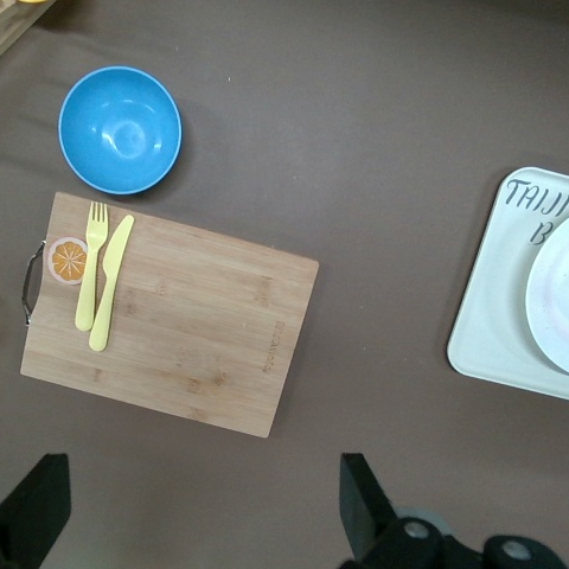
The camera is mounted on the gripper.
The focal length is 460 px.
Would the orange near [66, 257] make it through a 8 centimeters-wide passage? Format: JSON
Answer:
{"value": true}
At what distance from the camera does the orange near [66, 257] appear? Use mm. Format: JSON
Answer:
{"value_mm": 557}
